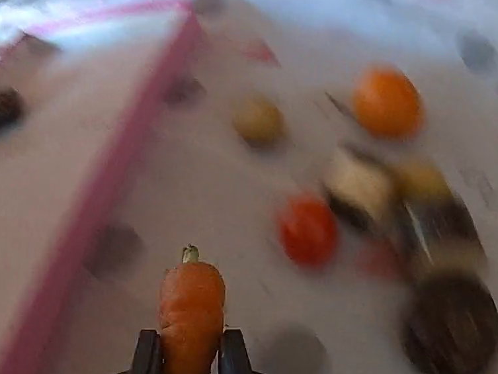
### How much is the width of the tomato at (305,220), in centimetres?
2.5 centimetres

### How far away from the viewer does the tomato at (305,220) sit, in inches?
6.4 inches

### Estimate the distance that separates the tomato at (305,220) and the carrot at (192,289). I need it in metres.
0.069 metres

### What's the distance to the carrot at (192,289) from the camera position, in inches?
4.6 inches

